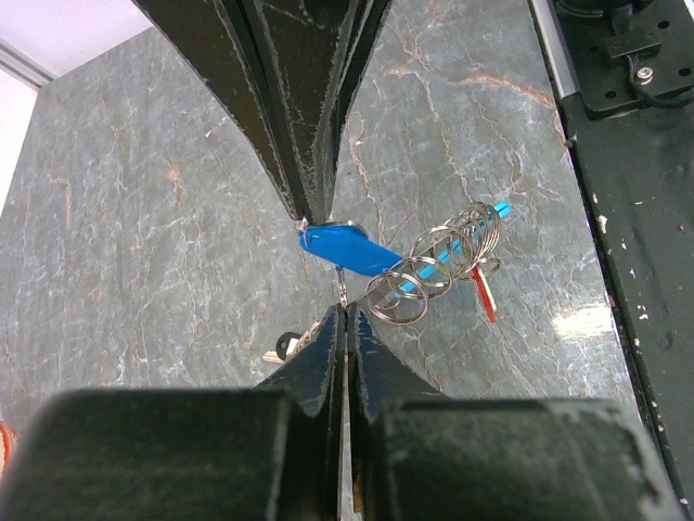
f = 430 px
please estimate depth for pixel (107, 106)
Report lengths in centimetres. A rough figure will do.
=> Roughly 56 centimetres
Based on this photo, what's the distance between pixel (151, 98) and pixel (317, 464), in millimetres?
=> Roughly 578 millimetres
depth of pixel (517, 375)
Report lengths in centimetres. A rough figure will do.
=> Roughly 25 centimetres
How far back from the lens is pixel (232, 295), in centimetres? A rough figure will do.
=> Roughly 36 centimetres
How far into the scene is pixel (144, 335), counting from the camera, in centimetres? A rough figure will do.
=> Roughly 39 centimetres
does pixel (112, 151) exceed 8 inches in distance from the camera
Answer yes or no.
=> Yes
